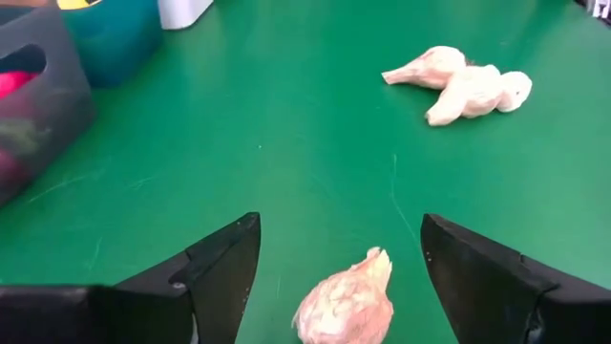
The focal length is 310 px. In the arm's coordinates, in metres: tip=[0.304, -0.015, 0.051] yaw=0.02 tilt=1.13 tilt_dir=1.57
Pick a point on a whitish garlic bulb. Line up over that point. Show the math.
Whitish garlic bulb: pixel (427, 72)
Going straight down, the gripper lands at: (327, 277)
Offset right in the image: about 0.098 m
Offset up in the image: about 0.197 m
Image right, in the arm's axes = (cos(yaw), sin(yaw)) = (cos(0.02), sin(0.02)) = (1.000, 0.020)
Image up, in the arm's axes = (-sin(yaw), cos(yaw)) = (-0.020, 1.000)
Move = offset right * image right + offset up * image up = 0.098 * (1.000, 0.020) + 0.197 * (-0.020, 1.000) = (0.094, 0.199) m
New position = tip + move = (0.304, -0.015) + (0.094, 0.199) = (0.398, 0.184) m
Distance to move = sqrt(0.094^2 + 0.199^2) = 0.220 m
Lined up to begin with (within 0.02 m)? 0.220 >= 0.02, so no
